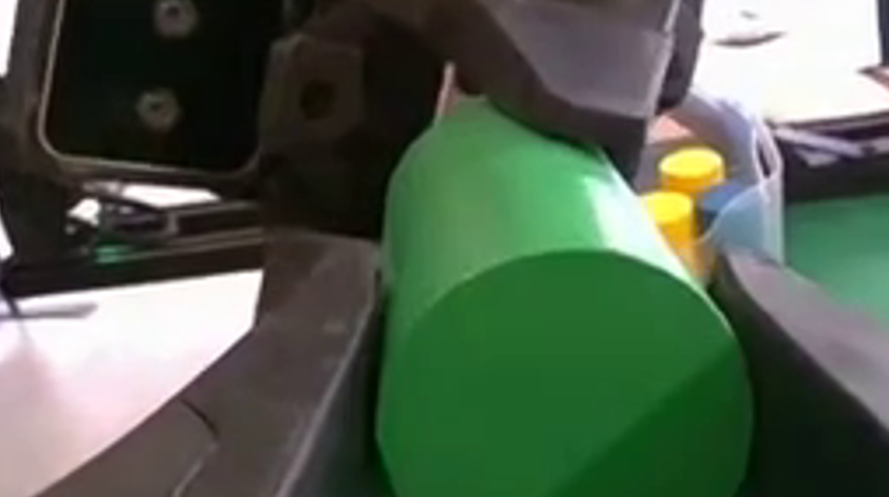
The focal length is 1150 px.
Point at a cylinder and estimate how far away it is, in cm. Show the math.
Position in the image: (565, 383)
Endpoints: (388, 347), (741, 360)
Span in pixels = √((741 − 388)² + (360 − 347)²) = 353 px
Actual span ≈ 2.8 cm
Depth = focal length × actual span / span in pixels = 1150 × 2.8 / 353 = 9.1 cm
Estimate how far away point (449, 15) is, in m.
0.166
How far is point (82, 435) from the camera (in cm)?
212.5
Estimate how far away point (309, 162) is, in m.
0.209
